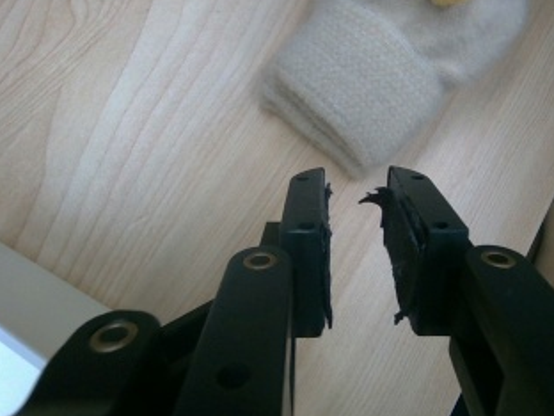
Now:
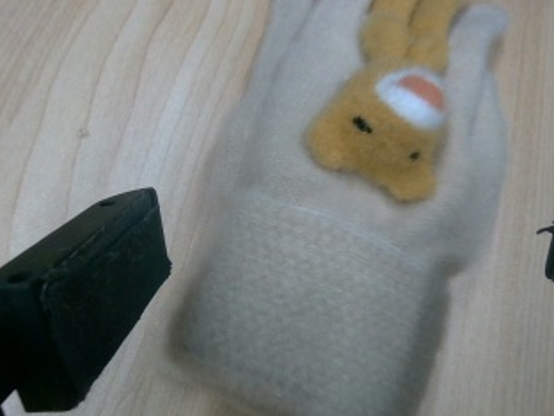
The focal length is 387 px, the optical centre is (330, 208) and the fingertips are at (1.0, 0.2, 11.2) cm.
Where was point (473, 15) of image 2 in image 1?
out of view
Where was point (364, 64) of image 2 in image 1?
out of view
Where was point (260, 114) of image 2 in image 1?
out of view
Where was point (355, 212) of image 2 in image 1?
[394, 22]
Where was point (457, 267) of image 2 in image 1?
[453, 84]
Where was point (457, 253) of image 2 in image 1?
[455, 72]
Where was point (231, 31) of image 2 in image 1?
out of view
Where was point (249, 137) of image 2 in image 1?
out of view
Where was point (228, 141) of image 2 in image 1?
out of view
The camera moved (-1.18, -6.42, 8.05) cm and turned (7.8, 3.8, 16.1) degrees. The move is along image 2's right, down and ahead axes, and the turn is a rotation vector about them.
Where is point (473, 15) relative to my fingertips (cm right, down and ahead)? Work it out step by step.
In image 1: out of view, so can't triangulate
Estimated depth ≈ 16.7 cm
Right of the camera = (x - centre x) × depth / focal length = (473 - 330) × 16.7 / 387 = 6.2 cm
Down from the camera = (y - centre y) × depth / focal length = (15 - 208) × 16.7 / 387 = -8.3 cm
Offset = (right, down, depth) - fingertips = (6.2, -8.3, 16.7) - (1.0, 0.2, 11.2) = (5.2, -8.5, 5.5) cm
Would closing now pinch that exact spot? no
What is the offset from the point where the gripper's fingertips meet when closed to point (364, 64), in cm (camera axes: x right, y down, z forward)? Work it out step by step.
In image 1: out of view, so can't triangulate
Estimated depth ≈ 13.1 cm
Right of the camera = (x - centre x) × depth / focal length = (364 - 330) × 13.1 / 387 = 1.2 cm
Down from the camera = (y - centre y) × depth / focal length = (64 - 208) × 13.1 / 387 = -4.9 cm
Offset = (right, down, depth) - fingertips = (1.2, -4.9, 13.1) - (1.0, 0.2, 11.2) = (0.2, -5.1, 1.9) cm
Would closing now pinch that exact spot? no
